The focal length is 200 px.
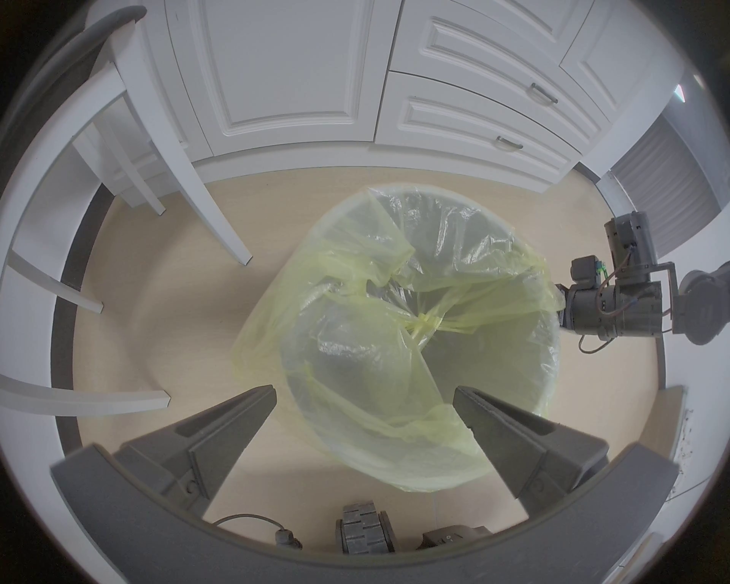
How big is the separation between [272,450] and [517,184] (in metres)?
1.07

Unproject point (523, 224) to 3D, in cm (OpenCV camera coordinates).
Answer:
(52.8, -22.8, 52.6)

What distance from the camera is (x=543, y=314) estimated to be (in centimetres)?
14.4

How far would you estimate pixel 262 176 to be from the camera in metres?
0.45

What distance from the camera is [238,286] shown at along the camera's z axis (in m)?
0.35

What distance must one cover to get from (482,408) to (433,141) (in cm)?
58.9

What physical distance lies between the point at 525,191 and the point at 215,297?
3.540 feet

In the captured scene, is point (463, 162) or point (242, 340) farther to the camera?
point (463, 162)

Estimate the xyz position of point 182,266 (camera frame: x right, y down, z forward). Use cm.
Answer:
(-40.4, -5.8, 34.0)

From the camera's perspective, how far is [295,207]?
42.5 cm

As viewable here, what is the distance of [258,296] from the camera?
0.34 meters

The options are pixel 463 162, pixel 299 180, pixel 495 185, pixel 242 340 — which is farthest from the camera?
pixel 495 185

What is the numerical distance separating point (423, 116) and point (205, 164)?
561 millimetres

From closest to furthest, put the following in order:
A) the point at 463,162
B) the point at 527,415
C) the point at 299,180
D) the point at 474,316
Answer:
1. the point at 527,415
2. the point at 474,316
3. the point at 299,180
4. the point at 463,162

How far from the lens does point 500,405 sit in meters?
0.06

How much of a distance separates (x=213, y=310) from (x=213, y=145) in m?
0.39

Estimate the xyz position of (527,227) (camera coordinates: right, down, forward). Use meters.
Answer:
(0.549, -0.221, 0.527)

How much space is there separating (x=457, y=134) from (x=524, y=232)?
365 millimetres

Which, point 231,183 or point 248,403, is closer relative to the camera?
point 248,403

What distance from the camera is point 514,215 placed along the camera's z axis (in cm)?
53.2

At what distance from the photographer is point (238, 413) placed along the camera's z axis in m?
0.06

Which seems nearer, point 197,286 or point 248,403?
point 248,403

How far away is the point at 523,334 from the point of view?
0.16 m
